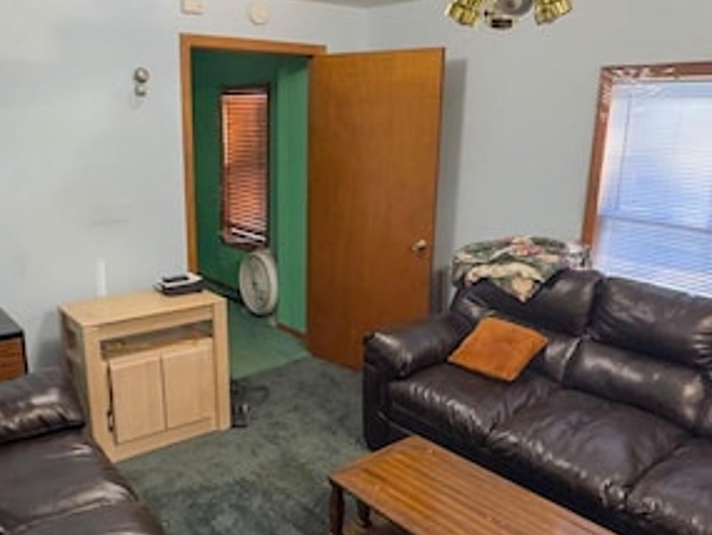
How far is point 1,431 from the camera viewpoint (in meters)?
2.25

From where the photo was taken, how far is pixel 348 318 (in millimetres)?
4320

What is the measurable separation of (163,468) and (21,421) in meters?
0.88

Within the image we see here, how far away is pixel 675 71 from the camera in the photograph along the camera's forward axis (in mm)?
3264

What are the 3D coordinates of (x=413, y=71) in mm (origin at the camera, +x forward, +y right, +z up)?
(3812, 312, 1123)

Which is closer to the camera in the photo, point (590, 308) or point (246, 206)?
point (590, 308)

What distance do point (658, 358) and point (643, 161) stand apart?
1080 millimetres

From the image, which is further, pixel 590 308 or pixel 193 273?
pixel 193 273

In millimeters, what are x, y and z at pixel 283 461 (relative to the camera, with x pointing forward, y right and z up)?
(3086, -365, -947)

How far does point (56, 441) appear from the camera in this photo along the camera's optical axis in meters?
2.30

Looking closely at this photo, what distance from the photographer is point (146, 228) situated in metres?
3.70

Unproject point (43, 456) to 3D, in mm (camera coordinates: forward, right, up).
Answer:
(2191, -1115, -672)

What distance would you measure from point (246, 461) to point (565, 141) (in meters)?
2.43

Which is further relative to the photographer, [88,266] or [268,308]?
[268,308]

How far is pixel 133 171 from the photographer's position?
3.60m

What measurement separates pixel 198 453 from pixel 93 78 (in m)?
2.05

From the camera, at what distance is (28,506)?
6.30 feet

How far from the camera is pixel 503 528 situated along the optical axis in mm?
2010

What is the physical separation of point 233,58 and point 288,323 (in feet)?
7.12

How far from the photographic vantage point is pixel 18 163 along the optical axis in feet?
10.5

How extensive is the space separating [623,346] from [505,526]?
1.33m

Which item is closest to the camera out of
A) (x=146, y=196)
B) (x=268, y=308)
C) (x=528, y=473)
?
(x=528, y=473)

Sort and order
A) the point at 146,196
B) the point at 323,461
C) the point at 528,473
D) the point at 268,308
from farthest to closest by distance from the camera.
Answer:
the point at 268,308 → the point at 146,196 → the point at 323,461 → the point at 528,473
